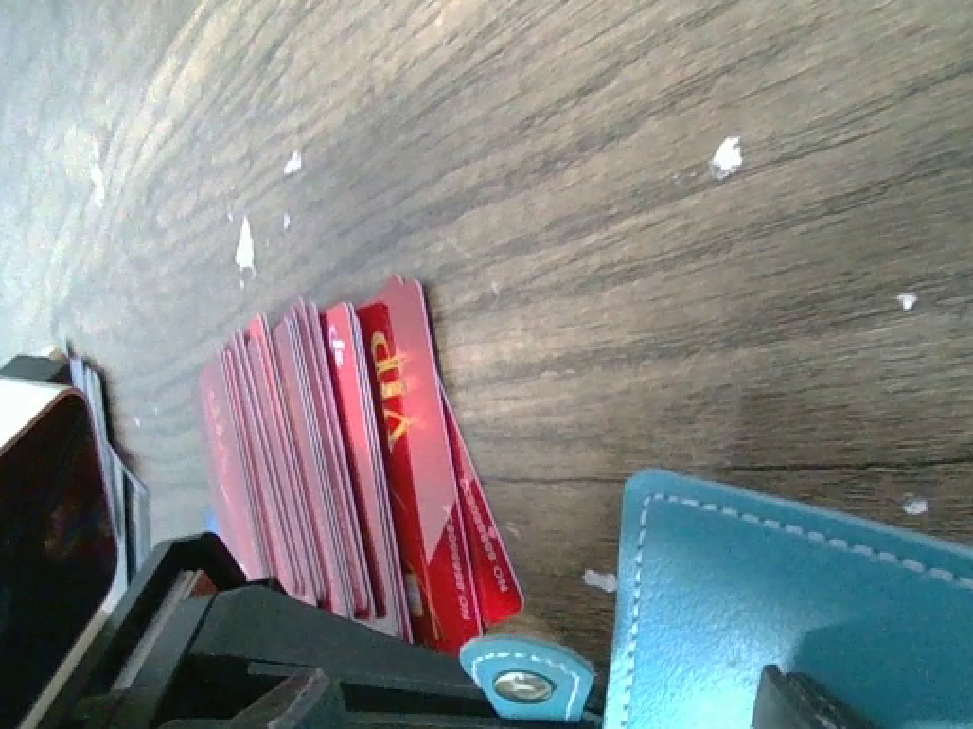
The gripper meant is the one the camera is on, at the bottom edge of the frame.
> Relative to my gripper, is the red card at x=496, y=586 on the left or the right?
Left, no doubt.
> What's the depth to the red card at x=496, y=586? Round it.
Around 7in.
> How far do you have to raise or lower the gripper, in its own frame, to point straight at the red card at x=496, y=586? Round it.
Shift 1in down.
